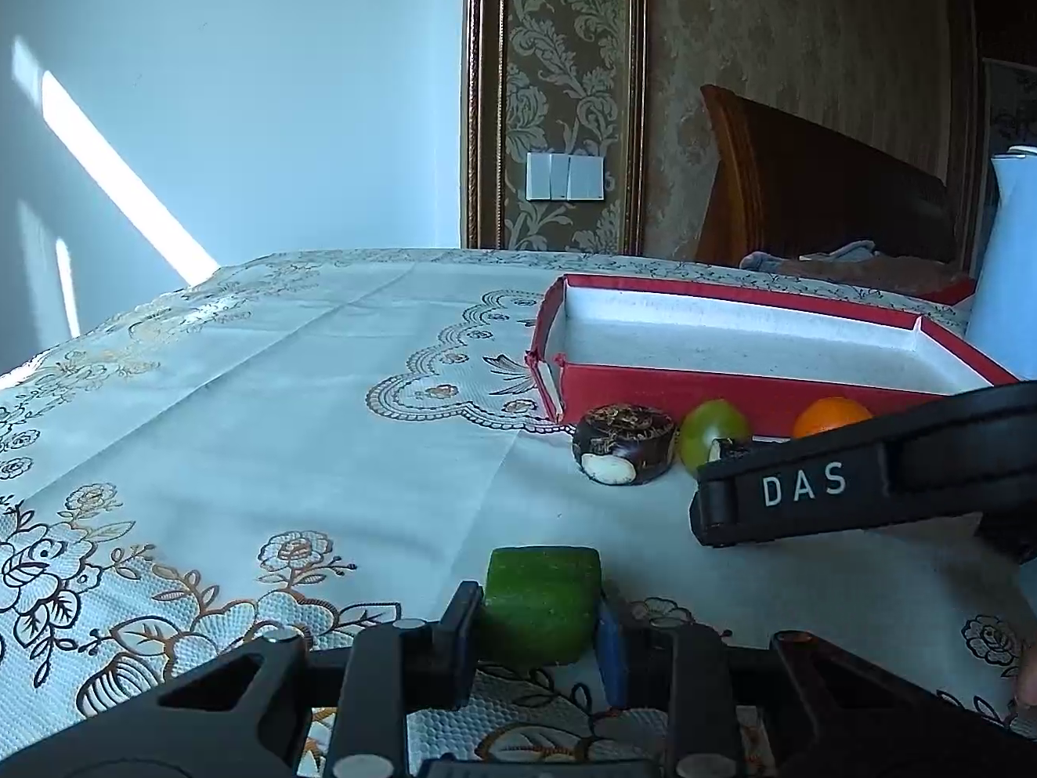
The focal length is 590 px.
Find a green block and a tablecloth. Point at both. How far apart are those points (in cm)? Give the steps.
Green block: at (541, 603), depth: about 13.8 cm
Tablecloth: at (246, 437), depth: about 26.4 cm
Gap across the image: about 15.0 cm
Depth gap = 26.4 - 13.8 = 12.6 cm
Total distance = sqrt(gap across the image^2 + depth gap^2) = sqrt(15.0^2 + 12.6^2) = 19.6 cm
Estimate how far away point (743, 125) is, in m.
1.169
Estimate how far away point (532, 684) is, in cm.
14.1
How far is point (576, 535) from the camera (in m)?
0.206
